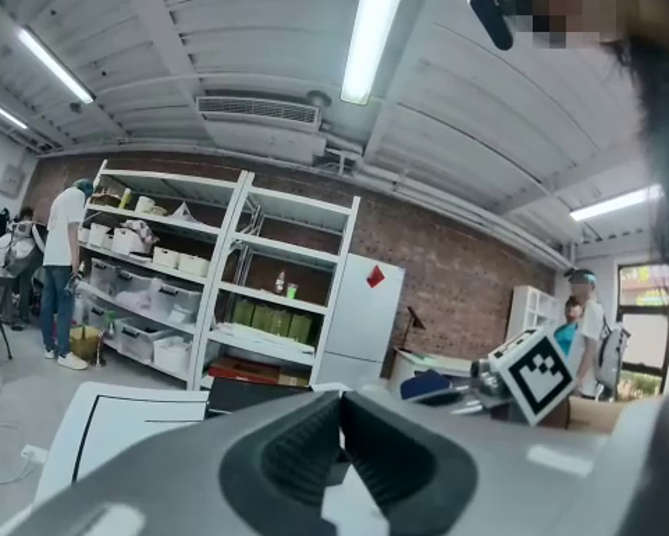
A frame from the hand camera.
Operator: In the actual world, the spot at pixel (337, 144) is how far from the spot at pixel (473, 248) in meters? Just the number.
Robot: 2.17
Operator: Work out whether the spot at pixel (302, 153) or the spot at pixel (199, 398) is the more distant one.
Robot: spot at pixel (302, 153)
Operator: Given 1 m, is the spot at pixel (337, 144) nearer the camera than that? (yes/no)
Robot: no
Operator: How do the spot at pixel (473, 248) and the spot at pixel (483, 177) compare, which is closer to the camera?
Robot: spot at pixel (483, 177)
